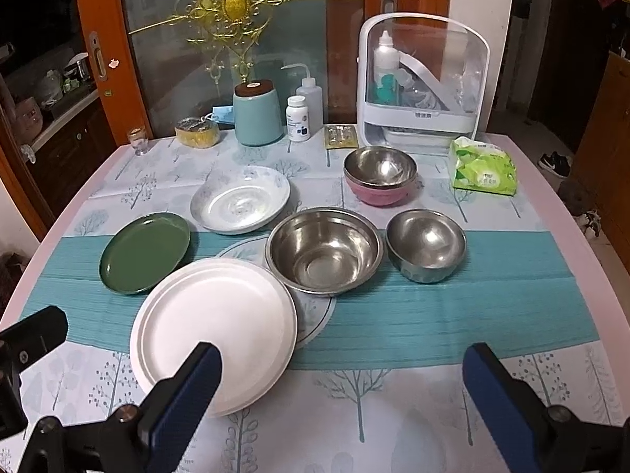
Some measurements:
> What's the distance from my viewpoint to the large steel bowl @ (x=324, y=250)?
a) 46.5 centimetres
b) 91.6 centimetres
c) 180.3 centimetres
a
> the smaller steel bowl @ (x=426, y=245), width
a) 36.3 centimetres
b) 5.8 centimetres
c) 19.8 centimetres
d) 10.7 centimetres
d
> The green tissue pack and the smaller steel bowl @ (x=426, y=245): which is further from the camera?
a) the green tissue pack
b) the smaller steel bowl
a
